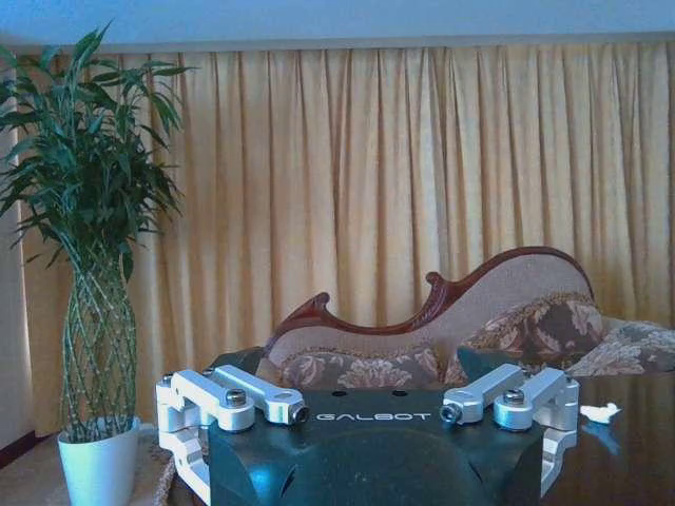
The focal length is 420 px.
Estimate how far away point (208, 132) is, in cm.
254.5
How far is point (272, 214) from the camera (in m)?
2.576
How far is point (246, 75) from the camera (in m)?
2.554
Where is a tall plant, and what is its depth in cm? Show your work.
Location: (92, 187)
Edges: (93, 32), (93, 440)
Apparent size = 440 − 32 = 408 px
Actual size ≈ 172.7 cm
Distance from the camera = focal length × actual size / apparent size = 420 × 172.7 / 408 = 177.8 cm
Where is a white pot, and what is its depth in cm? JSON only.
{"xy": [99, 468], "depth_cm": 177.2}
